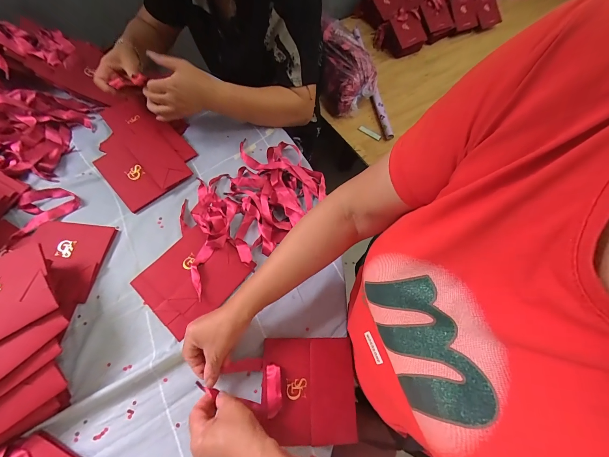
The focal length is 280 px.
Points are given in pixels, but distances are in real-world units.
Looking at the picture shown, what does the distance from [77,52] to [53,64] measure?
0.214ft

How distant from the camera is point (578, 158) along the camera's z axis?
0.512 ft

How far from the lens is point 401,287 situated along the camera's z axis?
24.6 cm

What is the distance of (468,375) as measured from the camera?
0.204 m

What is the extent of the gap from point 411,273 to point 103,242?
547 mm

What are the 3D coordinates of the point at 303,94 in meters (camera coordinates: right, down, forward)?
(-0.001, -0.318, 0.657)

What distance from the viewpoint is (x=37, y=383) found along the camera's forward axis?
14.64 inches

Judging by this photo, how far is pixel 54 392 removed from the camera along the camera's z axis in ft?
1.234

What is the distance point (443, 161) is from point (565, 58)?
9.0cm

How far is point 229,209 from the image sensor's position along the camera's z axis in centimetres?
52.8

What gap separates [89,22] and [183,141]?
0.657 metres

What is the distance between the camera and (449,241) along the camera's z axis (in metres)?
0.211

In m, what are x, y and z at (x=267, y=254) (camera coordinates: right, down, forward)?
(-0.068, 0.048, 0.513)

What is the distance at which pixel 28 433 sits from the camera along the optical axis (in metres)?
0.381

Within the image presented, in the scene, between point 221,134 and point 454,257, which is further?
point 221,134

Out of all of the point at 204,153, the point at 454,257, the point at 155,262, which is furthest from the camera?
the point at 204,153

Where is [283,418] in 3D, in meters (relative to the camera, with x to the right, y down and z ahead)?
(-0.030, 0.266, 0.387)

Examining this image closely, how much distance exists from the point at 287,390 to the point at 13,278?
443 millimetres

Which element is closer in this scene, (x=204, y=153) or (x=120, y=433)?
(x=120, y=433)

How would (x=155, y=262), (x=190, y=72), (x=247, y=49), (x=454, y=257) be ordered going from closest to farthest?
1. (x=454, y=257)
2. (x=155, y=262)
3. (x=190, y=72)
4. (x=247, y=49)

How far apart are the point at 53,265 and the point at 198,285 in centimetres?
26.2

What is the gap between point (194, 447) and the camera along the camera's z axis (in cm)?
31.6

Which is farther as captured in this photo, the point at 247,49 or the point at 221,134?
the point at 247,49
